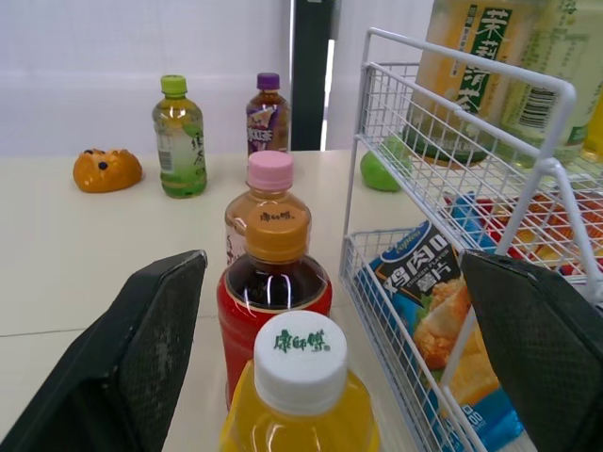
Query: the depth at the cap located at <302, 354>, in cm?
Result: About 11.3 cm.
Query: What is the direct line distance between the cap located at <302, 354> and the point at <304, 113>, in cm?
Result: About 72.3 cm.
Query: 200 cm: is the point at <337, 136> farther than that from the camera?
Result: No.
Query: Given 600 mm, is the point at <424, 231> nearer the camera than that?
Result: Yes.
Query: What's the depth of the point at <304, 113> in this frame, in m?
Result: About 0.781 m.
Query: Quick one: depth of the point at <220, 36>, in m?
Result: About 0.701 m.
